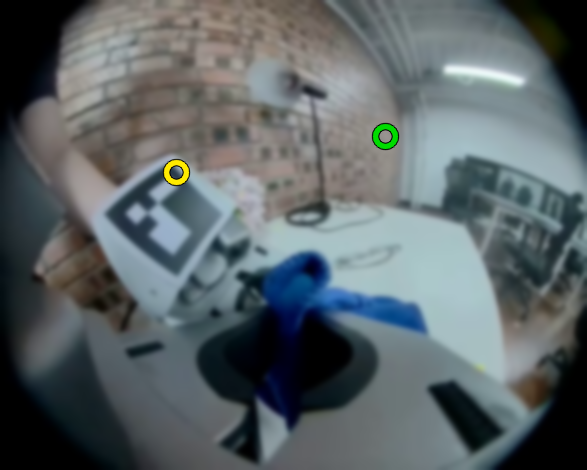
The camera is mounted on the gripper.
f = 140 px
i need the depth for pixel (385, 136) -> approximately 1.227 meters
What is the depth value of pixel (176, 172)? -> approximately 0.067 meters
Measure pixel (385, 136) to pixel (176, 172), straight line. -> approximately 1.972 meters
